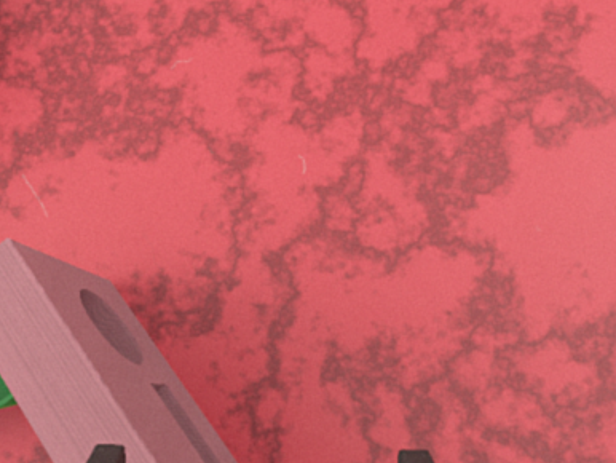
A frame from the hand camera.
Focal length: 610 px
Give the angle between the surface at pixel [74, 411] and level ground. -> 0 degrees
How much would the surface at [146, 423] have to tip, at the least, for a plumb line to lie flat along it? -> 0 degrees
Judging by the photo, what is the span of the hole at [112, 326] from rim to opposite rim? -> 3.7 cm
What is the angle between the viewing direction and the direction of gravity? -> 15 degrees
